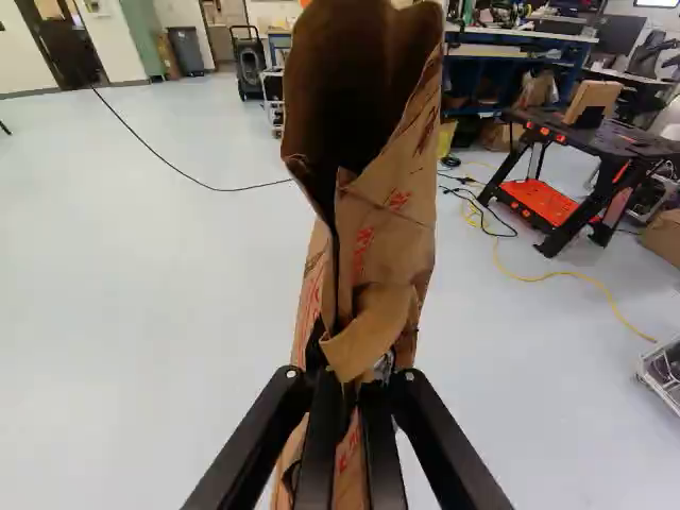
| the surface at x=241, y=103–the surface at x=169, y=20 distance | 3.19m |
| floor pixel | x=159, y=277 |
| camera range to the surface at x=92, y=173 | 2.09m |
